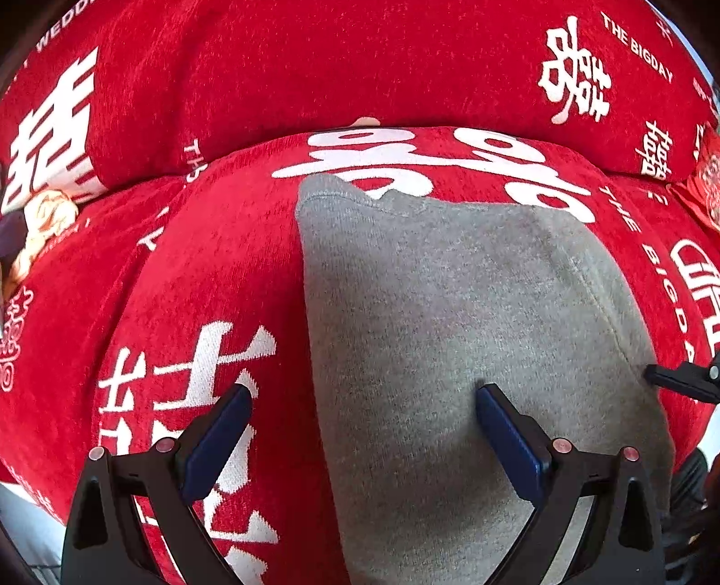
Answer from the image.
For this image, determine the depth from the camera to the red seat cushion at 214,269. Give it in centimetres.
19.6 centimetres
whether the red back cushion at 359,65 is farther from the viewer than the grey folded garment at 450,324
yes
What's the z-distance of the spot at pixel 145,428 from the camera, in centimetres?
13.2 centimetres
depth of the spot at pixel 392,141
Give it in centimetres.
31.2 centimetres
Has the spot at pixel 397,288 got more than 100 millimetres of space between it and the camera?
yes
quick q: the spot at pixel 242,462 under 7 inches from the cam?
yes
